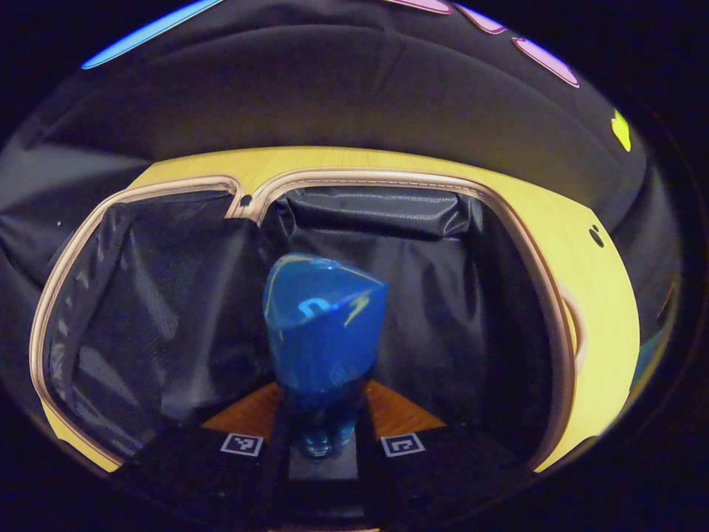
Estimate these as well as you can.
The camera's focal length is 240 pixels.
farther from camera (the surface at (388, 443) vs the surface at (466, 256)): the surface at (466, 256)
farther from camera (the surface at (305, 107) vs the surface at (162, 221)): the surface at (305, 107)
farther from camera (the surface at (425, 104) vs the surface at (433, 176)): the surface at (425, 104)
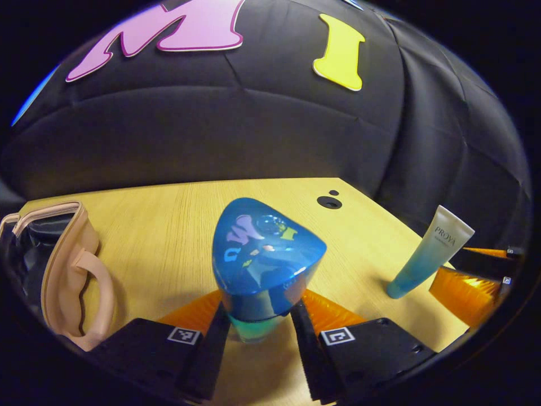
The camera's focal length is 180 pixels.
farther from camera (the bench at pixel (167, 237) vs the blue-capped bottle at pixel (264, 268)): the bench
farther from camera (the surface at (220, 120) vs the surface at (357, 176)): the surface at (357, 176)
farther from camera (the surface at (115, 258) vs the surface at (215, 150)): the surface at (215, 150)
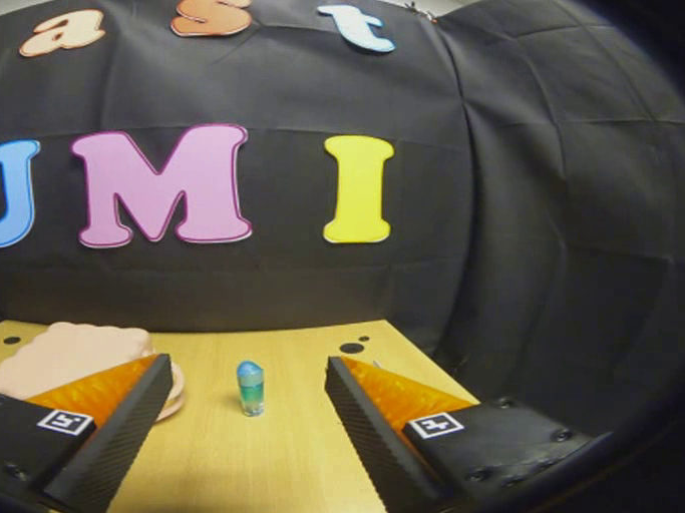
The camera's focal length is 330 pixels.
farther from camera (the surface at (401, 180) vs the surface at (197, 360)): the surface at (401, 180)
farther from camera (the surface at (200, 399) vs the surface at (417, 51)): the surface at (417, 51)
farther from camera (the surface at (302, 317) vs the surface at (438, 421)): the surface at (302, 317)
